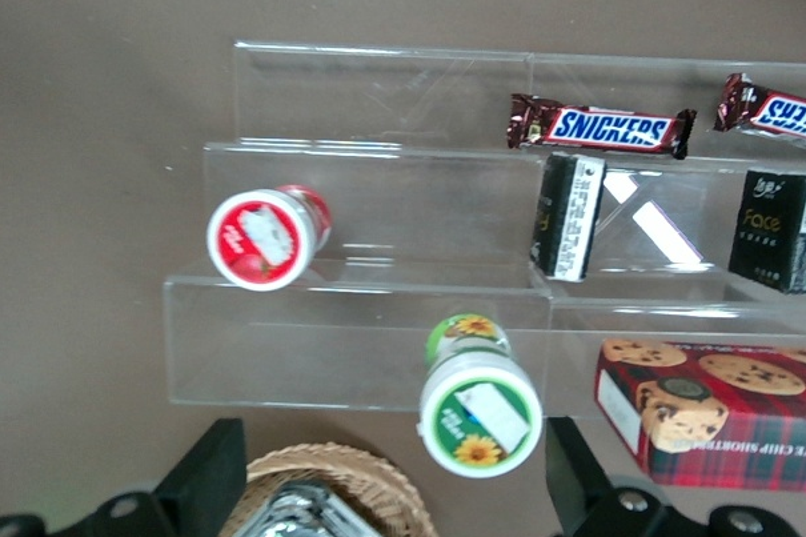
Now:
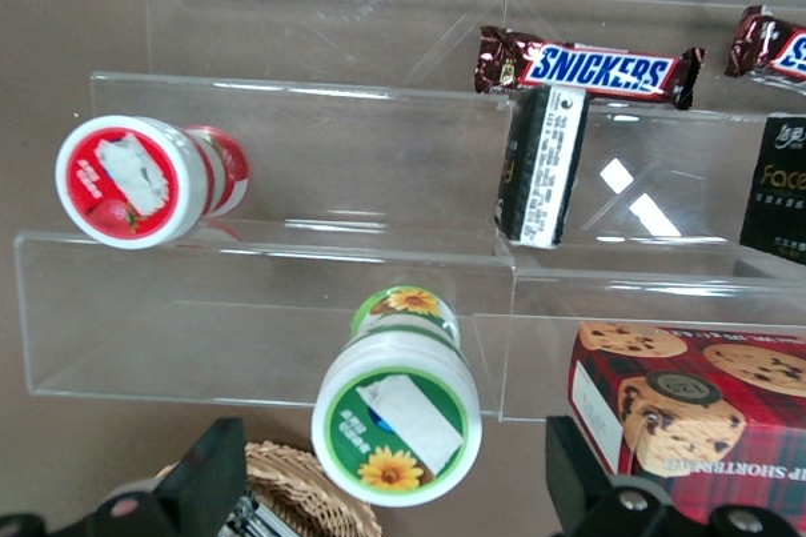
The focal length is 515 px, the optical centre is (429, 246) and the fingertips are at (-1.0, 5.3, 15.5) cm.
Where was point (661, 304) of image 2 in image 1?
[666, 323]
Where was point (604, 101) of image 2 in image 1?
[614, 154]
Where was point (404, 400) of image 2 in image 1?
[488, 400]
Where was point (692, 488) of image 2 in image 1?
[691, 460]
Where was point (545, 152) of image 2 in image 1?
[574, 208]
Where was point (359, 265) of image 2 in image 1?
[430, 298]
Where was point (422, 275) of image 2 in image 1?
[478, 304]
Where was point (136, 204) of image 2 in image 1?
[268, 257]
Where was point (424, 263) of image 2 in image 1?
[480, 295]
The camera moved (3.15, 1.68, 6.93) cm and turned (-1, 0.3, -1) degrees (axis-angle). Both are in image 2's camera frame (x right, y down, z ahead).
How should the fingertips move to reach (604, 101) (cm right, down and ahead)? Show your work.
In image 1: (614, 154)
Lens distortion: small
With the camera's turn undone = (614, 154) rotated by (1, -0.3, 1) degrees = (613, 148)
Shift in y = 148 − 101 = 47 px
Pixels from centre = 148 − 246 = -98 px
Depth = (focal length × move down − pixels from centre × move ahead) ÷ shift = (515 × 1.68 − (-98) × 6.93) ÷ 47 = (865.2 − (-679.14)) ÷ 47 = 1544.34 ÷ 47 = 32.9 cm
Right of the camera = (x − centre x) × depth ÷ focal length = (604 − 429) × 32.9 ÷ 515 = 11.2 cm
Down from the camera = (y − centre y) × depth ÷ focal length = (101 − 246) × 32.9 ÷ 515 = -9.3 cm
Offset = (right, down, depth) − fingertips = (11.2, -9.3, 32.9) − (-1.0, 5.3, 15.5) = (12.2, -14.6, 17.4) cm
Between the fingers? no
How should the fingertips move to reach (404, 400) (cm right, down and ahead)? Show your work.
In image 1: (488, 400)
Lens distortion: small
With the camera's turn undone = (488, 400) rotated by (1, -0.3, 1) degrees = (482, 391)
Shift in x = 482 − 404 = 78 px
Pixels from centre = 482 − 429 = 53 px
Depth = (focal length × move right − pixels from centre × move ahead) ÷ shift = (515 × 3.15 − 53 × 6.93) ÷ 78 = (1622.25 − 367.29) ÷ 78 = 1254.96 ÷ 78 = 16.1 cm
Right of the camera = (x − centre x) × depth ÷ focal length = (404 − 429) × 16.1 ÷ 515 = -0.8 cm
Down from the camera = (y − centre y) × depth ÷ focal length = (400 − 246) × 16.1 ÷ 515 = 4.8 cm
Offset = (right, down, depth) − fingertips = (-0.8, 4.8, 16.1) − (-1.0, 5.3, 15.5) = (0.2, -0.5, 0.6) cm
Between the fingers? maybe
